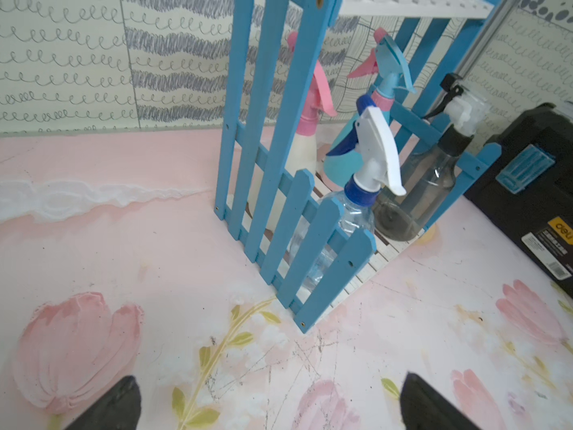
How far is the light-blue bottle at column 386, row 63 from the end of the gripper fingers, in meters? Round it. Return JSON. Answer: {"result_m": 0.40}
